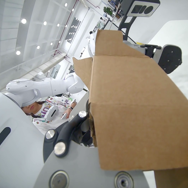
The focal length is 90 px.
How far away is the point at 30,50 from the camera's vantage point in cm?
453.8

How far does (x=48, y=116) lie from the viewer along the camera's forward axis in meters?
0.801

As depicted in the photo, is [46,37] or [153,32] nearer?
[153,32]

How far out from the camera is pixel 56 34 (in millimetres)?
5561

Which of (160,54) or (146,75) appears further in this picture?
(160,54)

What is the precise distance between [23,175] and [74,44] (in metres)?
7.001

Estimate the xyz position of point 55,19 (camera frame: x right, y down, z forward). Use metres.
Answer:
(-2.401, -4.625, 4.821)

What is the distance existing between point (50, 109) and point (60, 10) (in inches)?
266.38

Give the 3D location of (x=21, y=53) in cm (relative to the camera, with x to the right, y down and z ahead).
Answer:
(-385.2, -214.9, 424.7)

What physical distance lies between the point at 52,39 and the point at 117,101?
7.315 m

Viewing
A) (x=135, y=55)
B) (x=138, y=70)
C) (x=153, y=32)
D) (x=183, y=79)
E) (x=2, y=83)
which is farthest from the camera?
(x=2, y=83)

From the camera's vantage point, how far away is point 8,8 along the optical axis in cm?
266.9

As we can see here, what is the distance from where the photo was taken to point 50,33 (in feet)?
16.996

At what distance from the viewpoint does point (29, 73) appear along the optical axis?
197.57 inches

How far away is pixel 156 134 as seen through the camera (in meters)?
0.056

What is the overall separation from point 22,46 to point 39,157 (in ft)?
19.005

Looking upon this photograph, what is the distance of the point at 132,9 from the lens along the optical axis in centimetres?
13.8
